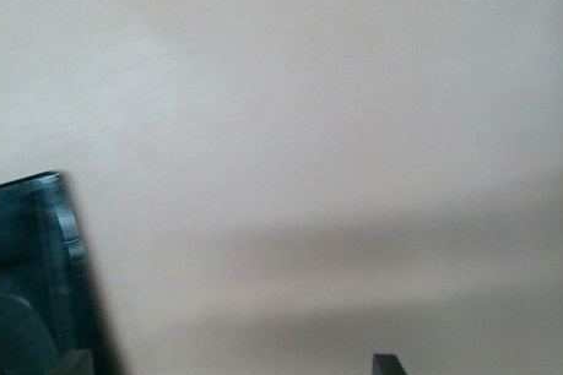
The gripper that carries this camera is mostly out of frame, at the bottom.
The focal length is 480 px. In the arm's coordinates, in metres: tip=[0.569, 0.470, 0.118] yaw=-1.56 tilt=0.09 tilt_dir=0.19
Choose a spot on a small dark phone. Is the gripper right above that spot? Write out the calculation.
Small dark phone: pixel (17, 240)
Where the gripper would land: (251, 286)
Error right in the picture ~ -0.141 m
Error up in the picture ~ 0.030 m
Picture right, in the arm's axes = (cos(yaw), sin(yaw)) = (cos(-1.56), sin(-1.56)) = (0.011, -1.000)
Picture up, in the arm's axes = (-sin(yaw), cos(yaw)) = (1.000, 0.011)
Move = error right * picture right + error up * picture up = -0.141 * (0.011, -1.000) + 0.030 * (1.000, 0.011) = (0.028, 0.141) m
Target = tip + move = (0.569, 0.470) + (0.028, 0.141) = (0.597, 0.611) m
Length of the move = sqrt(0.028**2 + 0.141**2) = 0.144 m
Lined up (within 0.02 m)? 0.144 >= 0.02, so no
